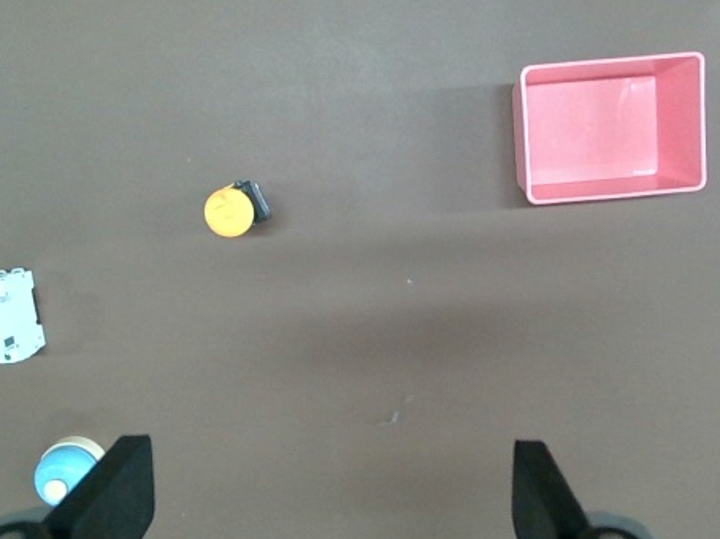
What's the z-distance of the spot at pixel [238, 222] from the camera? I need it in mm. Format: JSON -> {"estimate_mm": 483}
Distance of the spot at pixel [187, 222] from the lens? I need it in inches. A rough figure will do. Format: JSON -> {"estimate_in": 22}
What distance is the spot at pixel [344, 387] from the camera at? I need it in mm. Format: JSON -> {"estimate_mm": 597}
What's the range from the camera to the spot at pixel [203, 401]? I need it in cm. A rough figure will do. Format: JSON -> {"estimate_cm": 60}
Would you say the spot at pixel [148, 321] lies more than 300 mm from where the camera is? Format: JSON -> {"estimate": true}
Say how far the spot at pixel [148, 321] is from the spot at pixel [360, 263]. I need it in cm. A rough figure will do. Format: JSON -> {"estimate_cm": 21}
